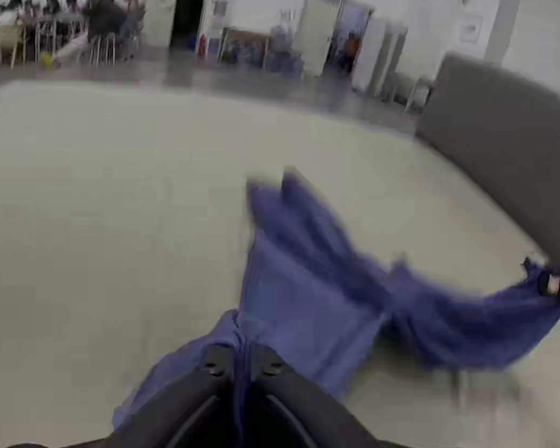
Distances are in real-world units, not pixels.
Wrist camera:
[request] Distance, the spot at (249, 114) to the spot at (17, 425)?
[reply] about 102.1 cm
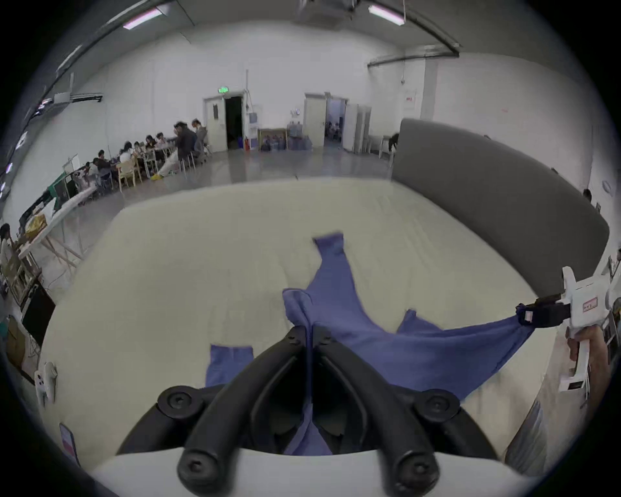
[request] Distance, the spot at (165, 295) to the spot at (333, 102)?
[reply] about 810.0 cm
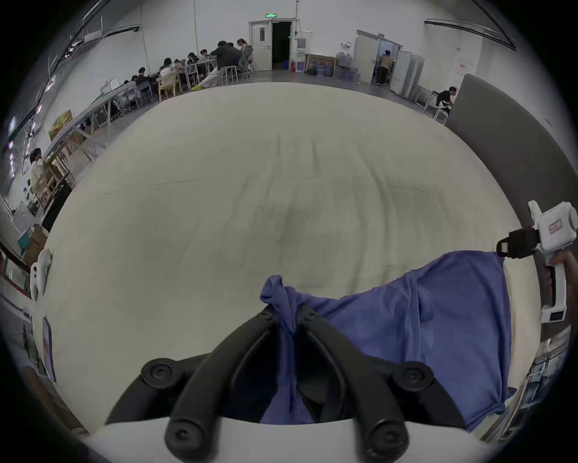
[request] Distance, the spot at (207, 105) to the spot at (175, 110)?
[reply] about 19.1 cm
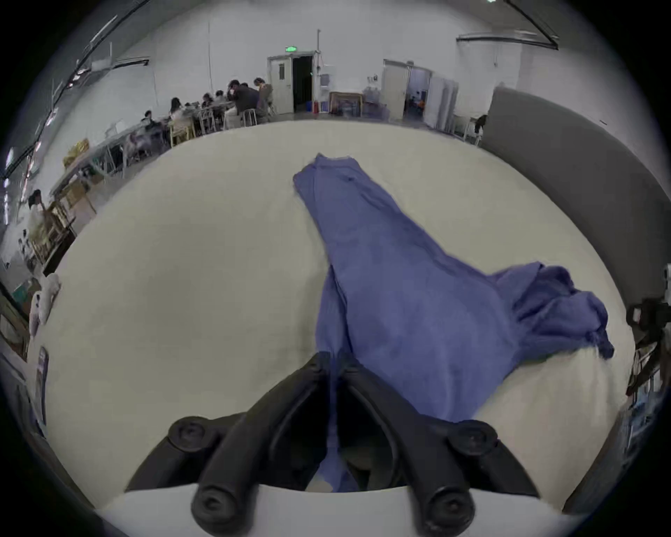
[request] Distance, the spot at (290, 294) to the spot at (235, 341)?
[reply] about 6.5 cm
